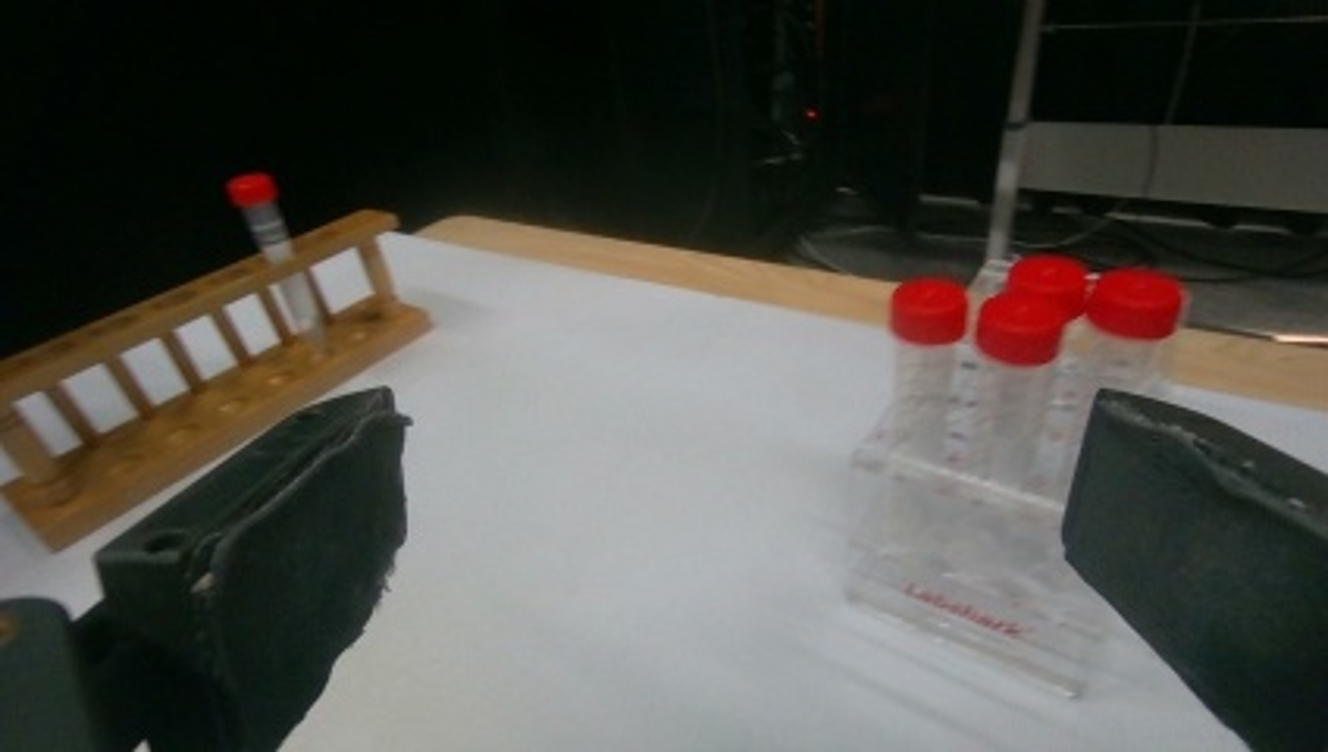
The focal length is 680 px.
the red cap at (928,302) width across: 2 cm
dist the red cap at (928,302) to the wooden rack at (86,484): 42 cm
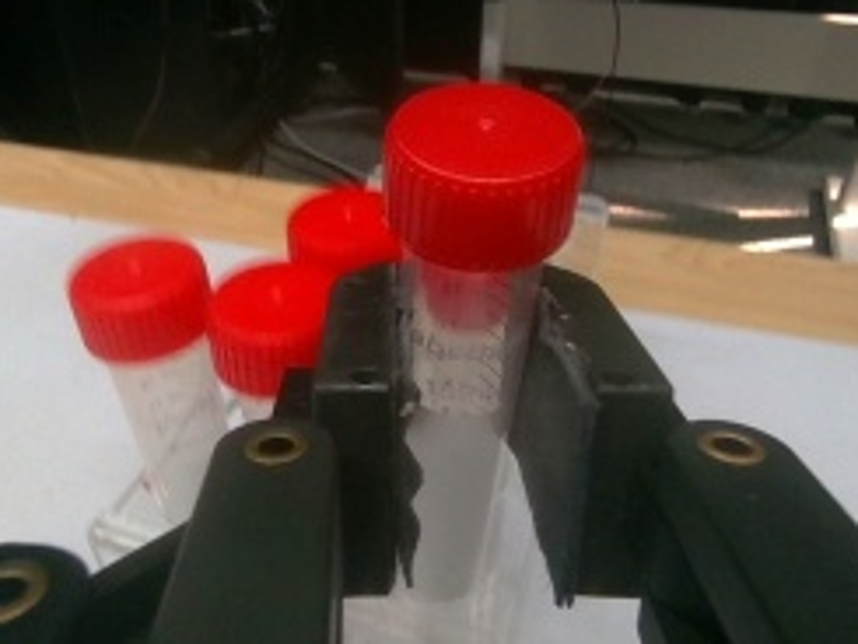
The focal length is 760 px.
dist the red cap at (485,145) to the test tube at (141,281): 7 cm
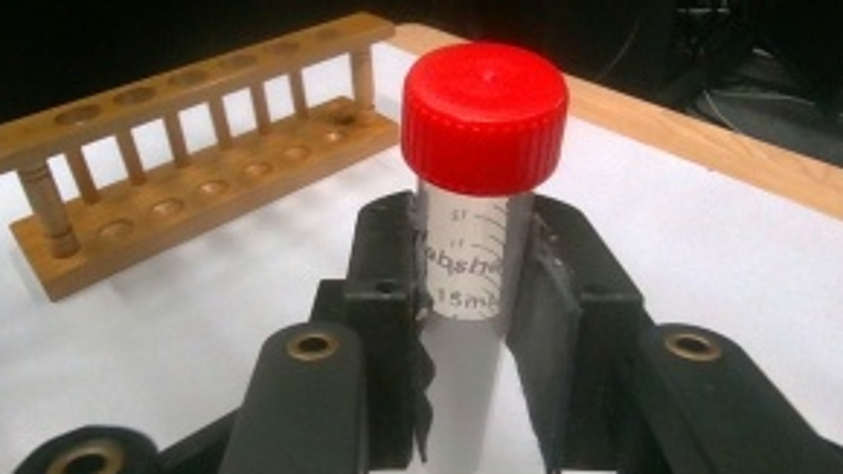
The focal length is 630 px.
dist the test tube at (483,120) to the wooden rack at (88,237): 34 cm
